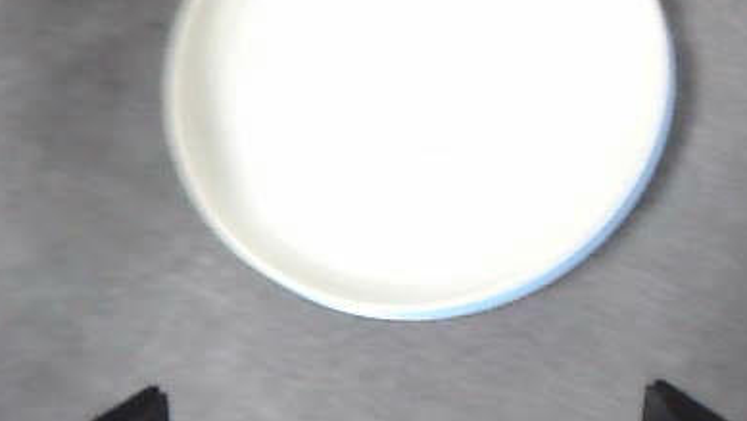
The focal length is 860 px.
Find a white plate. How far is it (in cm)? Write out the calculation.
Pixel: (417, 83)
Opposite edges: (178, 164), (657, 4)
Apparent size = √((657 - 178)² + (164 - 4)²) = 505 px
True size ≈ 21.2 cm
Depth = focal length · true size / apparent size = 860 · 21.2 / 505 = 36.1 cm
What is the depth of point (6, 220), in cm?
40.6
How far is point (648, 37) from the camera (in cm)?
35.4
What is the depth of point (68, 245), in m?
0.396
